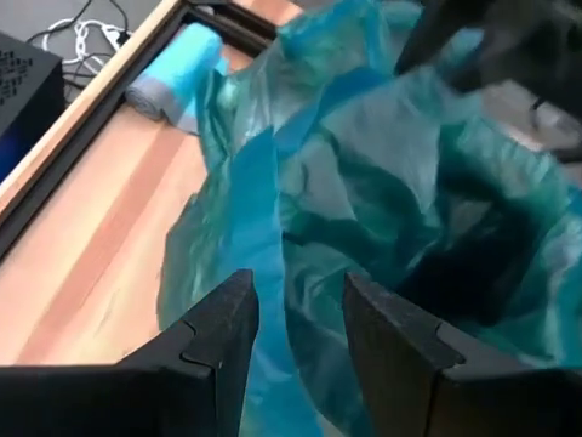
- In terms of depth, which comes first from the camera: the spot at (448, 408) or the spot at (119, 98)?
- The spot at (448, 408)
- Need depth of the spot at (234, 308) from the camera.
- Approximately 7.8 centimetres
- Which one is farther, camera-wise: the spot at (149, 112) or the spot at (12, 56)?
- The spot at (12, 56)
